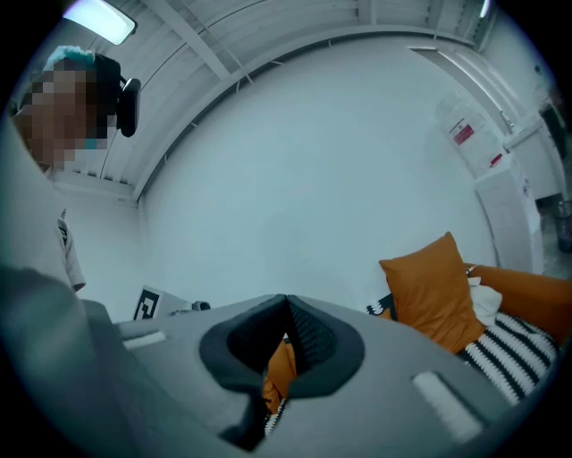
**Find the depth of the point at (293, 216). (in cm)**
77.1 cm, roughly.

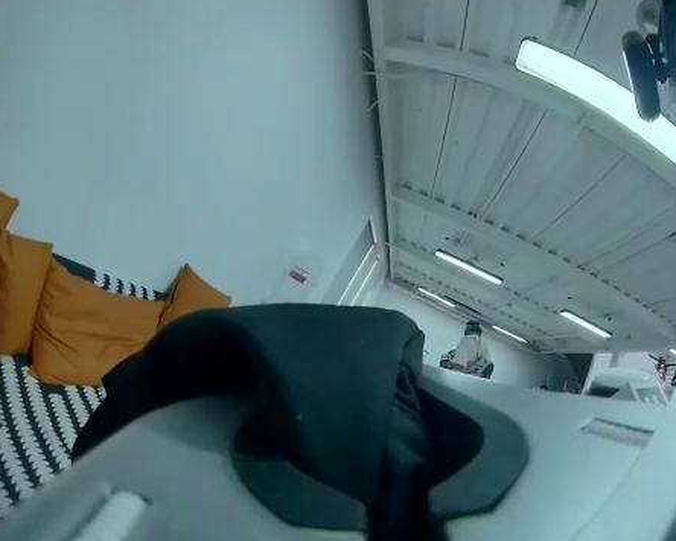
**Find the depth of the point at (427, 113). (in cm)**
177.6 cm, roughly.

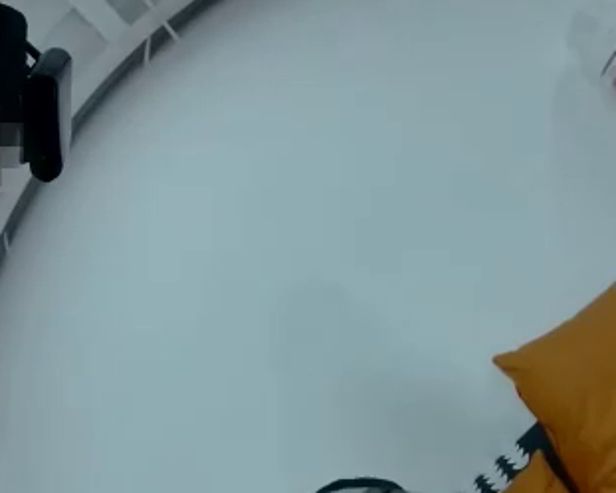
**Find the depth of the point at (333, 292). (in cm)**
75.8 cm, roughly.

